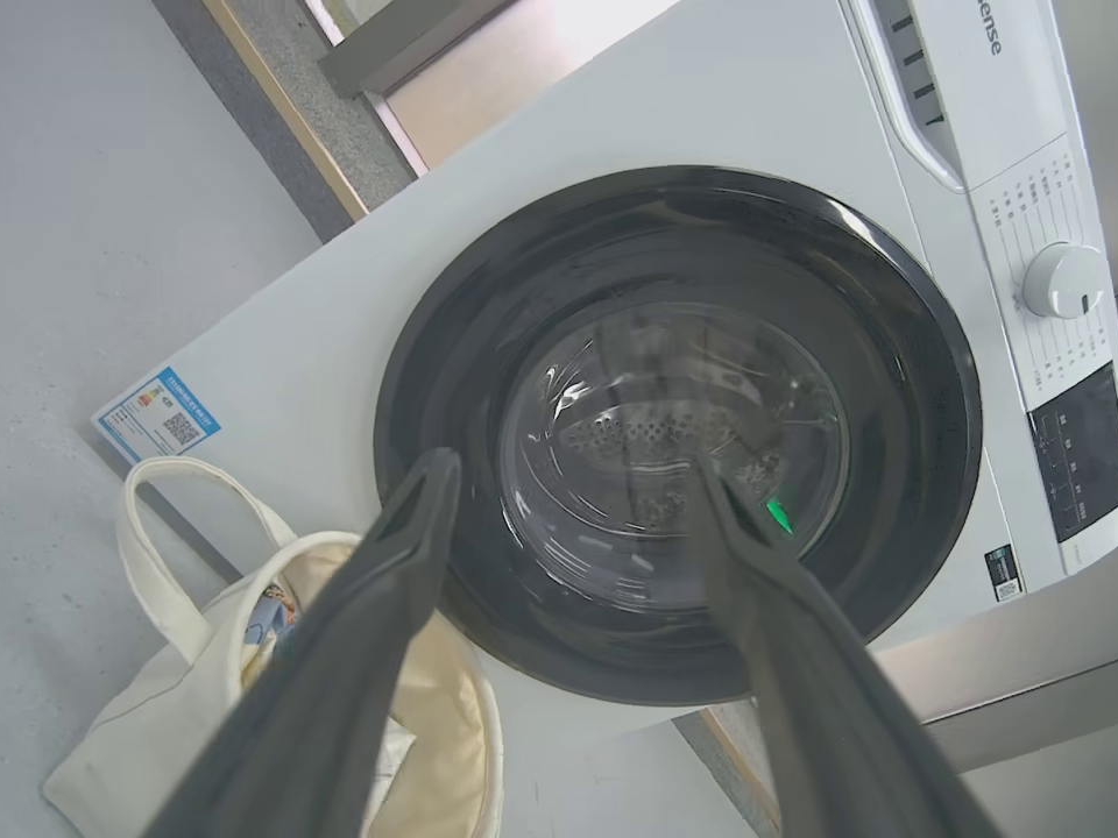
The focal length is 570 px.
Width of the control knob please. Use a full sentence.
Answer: The breadth of the control knob is about 5.7 centimetres.
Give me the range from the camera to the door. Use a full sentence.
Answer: From the lens, the door is about 45.1 centimetres away.
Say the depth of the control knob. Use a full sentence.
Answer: The range from the camera to the control knob is 39.5 centimetres.
